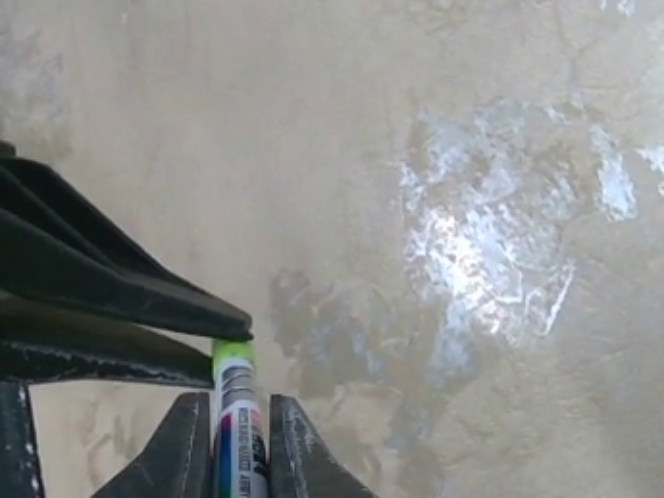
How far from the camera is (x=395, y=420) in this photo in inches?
10.61

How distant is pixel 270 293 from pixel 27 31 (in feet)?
1.059

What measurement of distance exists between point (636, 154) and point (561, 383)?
2.91 inches

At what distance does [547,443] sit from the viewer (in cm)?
23.6

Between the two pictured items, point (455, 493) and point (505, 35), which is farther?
point (505, 35)

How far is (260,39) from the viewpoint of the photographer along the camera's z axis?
36.8 centimetres

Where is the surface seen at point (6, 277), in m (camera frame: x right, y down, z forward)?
(-0.070, 0.006, 0.157)

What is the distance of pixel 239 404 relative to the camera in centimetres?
15.0

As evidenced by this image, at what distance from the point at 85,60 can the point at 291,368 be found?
26.7 centimetres

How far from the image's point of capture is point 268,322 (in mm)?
318

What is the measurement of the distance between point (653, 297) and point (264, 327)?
0.152m

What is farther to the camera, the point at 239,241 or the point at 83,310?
the point at 239,241

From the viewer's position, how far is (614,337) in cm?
23.4

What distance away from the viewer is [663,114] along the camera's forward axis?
245 millimetres

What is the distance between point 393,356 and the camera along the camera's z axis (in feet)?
0.910

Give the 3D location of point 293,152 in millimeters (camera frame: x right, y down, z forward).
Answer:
(-17, -41, 335)

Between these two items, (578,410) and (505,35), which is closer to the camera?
(578,410)

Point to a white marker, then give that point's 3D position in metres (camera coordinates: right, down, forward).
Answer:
[239,483], at (-0.014, 0.036, 0.112)
